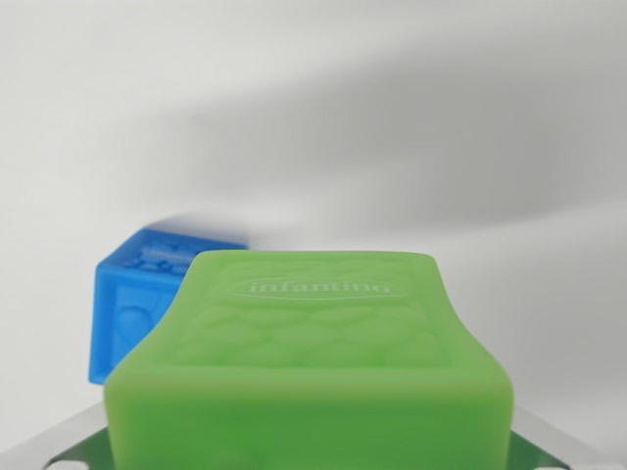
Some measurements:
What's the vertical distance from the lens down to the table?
23.4 cm
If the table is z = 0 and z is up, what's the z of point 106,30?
0.0 cm
